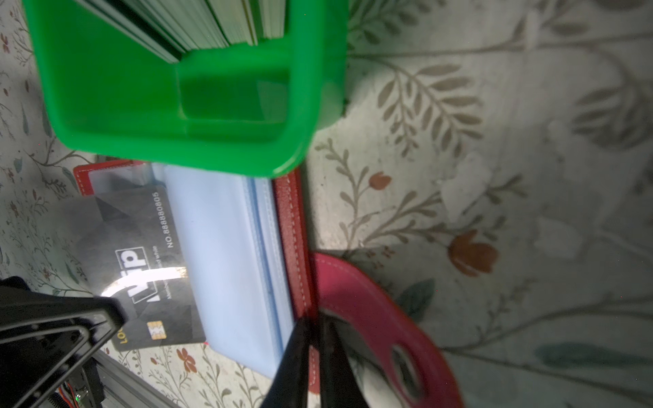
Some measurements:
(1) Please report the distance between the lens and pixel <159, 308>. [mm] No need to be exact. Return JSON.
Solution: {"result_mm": 132}
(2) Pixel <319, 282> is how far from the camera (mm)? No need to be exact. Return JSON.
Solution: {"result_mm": 88}
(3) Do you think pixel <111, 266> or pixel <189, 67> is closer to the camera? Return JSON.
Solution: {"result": "pixel <189, 67>"}
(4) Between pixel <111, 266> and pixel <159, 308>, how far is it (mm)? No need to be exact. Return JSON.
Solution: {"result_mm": 35}
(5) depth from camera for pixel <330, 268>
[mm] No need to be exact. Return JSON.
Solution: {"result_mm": 84}
